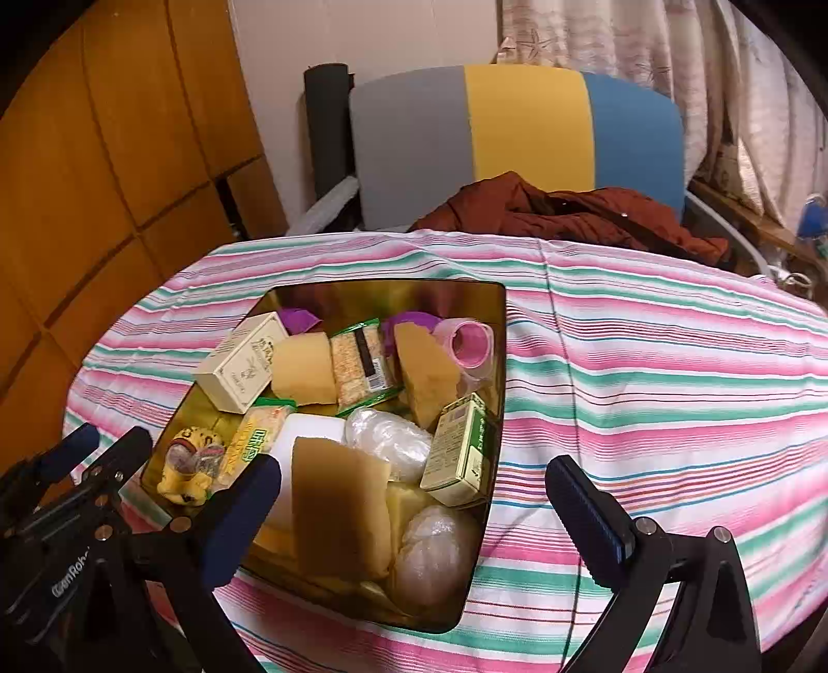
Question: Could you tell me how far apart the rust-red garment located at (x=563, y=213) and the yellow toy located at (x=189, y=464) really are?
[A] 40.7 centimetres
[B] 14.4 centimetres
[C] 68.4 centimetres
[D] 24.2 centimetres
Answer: C

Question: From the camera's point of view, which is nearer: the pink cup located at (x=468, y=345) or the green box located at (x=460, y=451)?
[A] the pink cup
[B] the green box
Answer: B

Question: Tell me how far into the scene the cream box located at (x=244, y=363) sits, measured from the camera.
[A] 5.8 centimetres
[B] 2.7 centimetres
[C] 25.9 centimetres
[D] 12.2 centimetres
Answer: C

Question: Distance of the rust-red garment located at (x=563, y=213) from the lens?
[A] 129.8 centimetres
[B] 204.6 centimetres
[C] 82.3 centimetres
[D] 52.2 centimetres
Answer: D

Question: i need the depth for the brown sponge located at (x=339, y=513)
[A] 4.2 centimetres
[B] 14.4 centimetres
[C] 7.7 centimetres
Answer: B

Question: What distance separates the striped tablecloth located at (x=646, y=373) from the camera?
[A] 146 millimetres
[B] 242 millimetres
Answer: B

